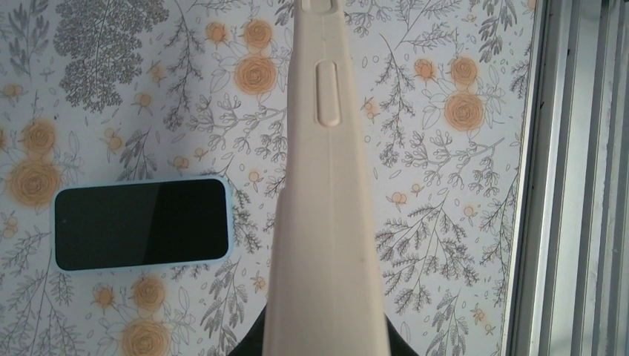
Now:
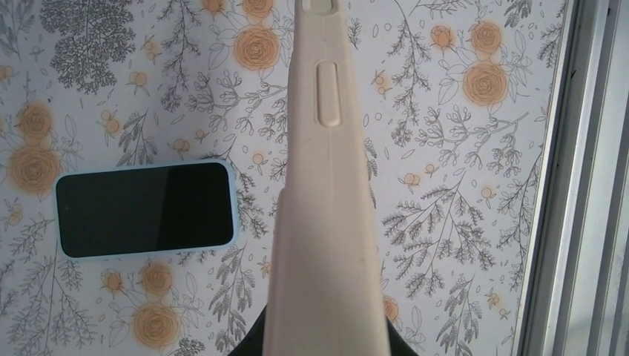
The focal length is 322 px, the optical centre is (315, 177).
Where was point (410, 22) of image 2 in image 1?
[396, 55]
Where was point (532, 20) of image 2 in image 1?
[503, 57]
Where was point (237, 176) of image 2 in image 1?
[233, 192]
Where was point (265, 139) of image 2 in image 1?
[261, 158]
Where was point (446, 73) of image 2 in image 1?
[429, 101]
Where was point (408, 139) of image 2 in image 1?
[395, 160]
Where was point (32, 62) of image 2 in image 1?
[42, 82]
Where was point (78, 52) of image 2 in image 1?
[87, 74]
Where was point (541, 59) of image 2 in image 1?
[512, 91]
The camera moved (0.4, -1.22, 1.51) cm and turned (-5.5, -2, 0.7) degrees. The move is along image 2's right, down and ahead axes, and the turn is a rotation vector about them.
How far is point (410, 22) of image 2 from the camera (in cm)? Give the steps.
In image 1: (396, 55)
Lens distortion: small
Without the rotation = (396, 55) rotated by (5.5, 2, -0.7) degrees = (410, 16)
Shift in y = 16 - 22 = -6 px, too small to triangulate
Depth by eye: about 28.0 cm
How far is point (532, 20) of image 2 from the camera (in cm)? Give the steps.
In image 1: (503, 57)
Lens distortion: small
Without the rotation = (503, 57) rotated by (5.5, 2, -0.7) degrees = (525, 15)
Shift in x = 525 - 532 = -7 px, too small to triangulate
Depth by eye: about 28.1 cm
